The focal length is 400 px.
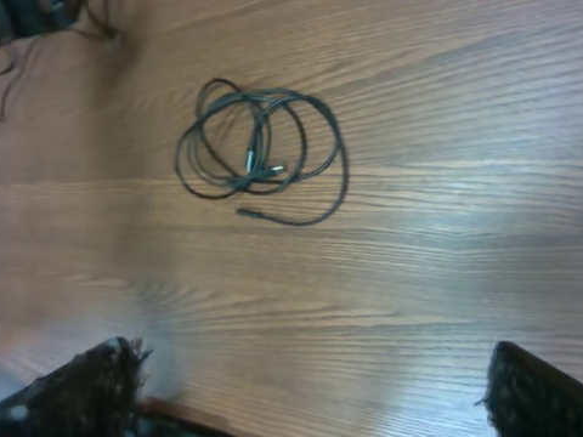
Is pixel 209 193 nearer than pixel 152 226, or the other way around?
pixel 209 193

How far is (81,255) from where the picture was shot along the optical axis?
70.6 cm

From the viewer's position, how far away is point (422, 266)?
41.4 cm

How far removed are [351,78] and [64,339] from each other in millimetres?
684

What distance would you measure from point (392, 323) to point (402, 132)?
210 mm

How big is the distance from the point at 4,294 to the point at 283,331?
0.667m

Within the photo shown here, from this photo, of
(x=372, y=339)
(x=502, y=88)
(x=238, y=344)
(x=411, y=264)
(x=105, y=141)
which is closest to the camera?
(x=502, y=88)

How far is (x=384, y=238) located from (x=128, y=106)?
0.450 meters

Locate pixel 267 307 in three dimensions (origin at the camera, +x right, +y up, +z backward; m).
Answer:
(-0.029, -0.116, -0.517)

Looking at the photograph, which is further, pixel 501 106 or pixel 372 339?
pixel 372 339

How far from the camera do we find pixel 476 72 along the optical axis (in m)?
0.376

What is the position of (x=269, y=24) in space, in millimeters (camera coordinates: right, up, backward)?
(-27, 242, -492)

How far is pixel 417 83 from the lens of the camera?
405mm

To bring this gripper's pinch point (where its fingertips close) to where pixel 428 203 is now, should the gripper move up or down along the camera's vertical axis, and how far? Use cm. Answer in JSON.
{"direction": "up", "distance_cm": 5.0}

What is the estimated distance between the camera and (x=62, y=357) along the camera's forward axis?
754 millimetres

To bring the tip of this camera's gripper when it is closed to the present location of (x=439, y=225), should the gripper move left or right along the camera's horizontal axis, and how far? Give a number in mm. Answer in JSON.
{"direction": "right", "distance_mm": 148}

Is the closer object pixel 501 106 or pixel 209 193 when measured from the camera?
pixel 501 106

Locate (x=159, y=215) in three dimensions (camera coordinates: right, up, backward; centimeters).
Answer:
(-19.6, 0.4, -60.5)

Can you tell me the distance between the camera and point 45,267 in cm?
76.4

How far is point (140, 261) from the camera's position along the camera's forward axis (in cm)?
63.3

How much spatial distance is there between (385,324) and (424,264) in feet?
0.275

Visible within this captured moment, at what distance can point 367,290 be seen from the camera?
44.7 cm

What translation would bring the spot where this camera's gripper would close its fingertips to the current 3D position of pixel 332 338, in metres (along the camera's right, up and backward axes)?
(0.044, -0.110, -0.378)

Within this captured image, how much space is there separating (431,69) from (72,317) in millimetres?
712

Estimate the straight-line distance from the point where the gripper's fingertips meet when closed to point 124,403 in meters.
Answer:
0.044

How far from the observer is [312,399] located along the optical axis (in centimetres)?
49.2

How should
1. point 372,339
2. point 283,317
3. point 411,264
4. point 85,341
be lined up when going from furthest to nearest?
point 85,341
point 283,317
point 372,339
point 411,264
